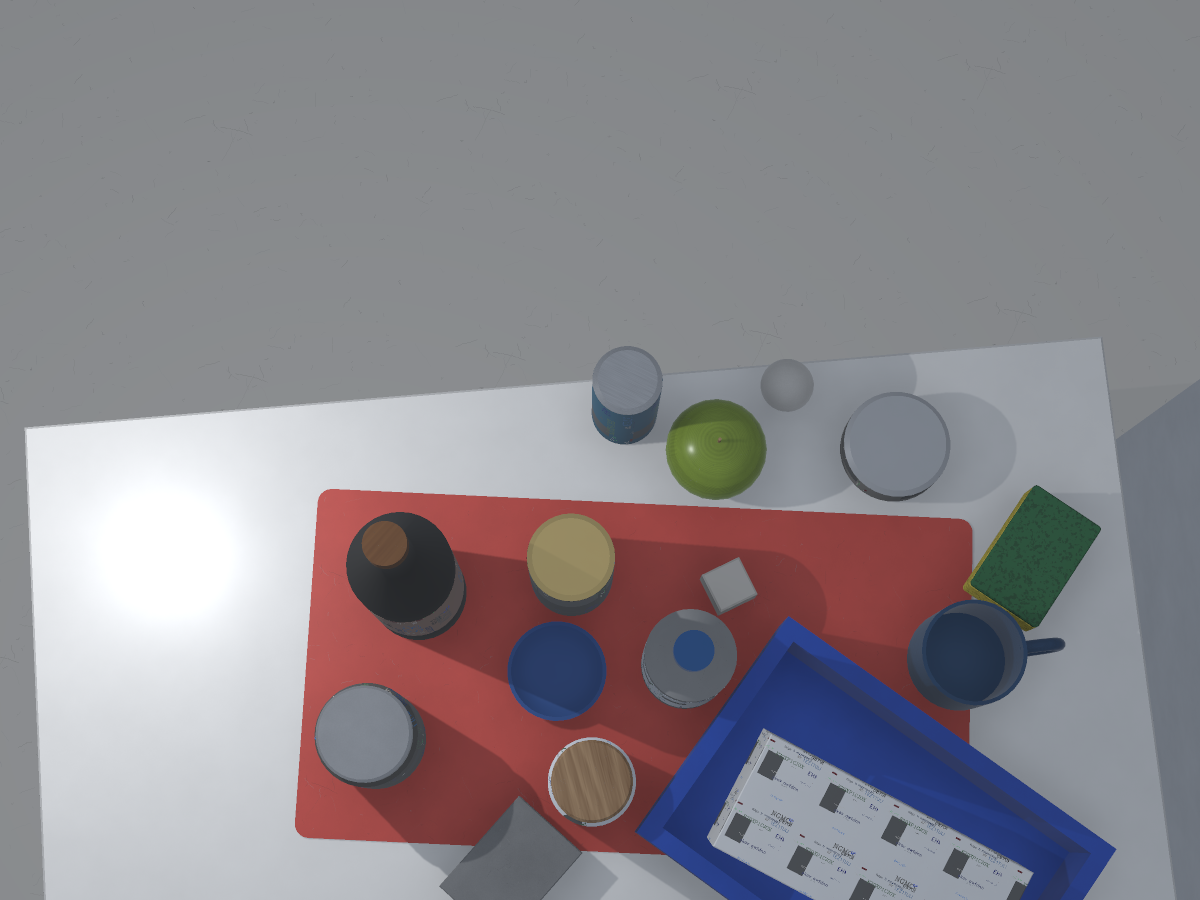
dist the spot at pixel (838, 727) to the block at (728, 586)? 0.14 metres.
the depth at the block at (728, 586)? 1.66 metres.
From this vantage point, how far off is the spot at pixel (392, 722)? 1.56 metres.
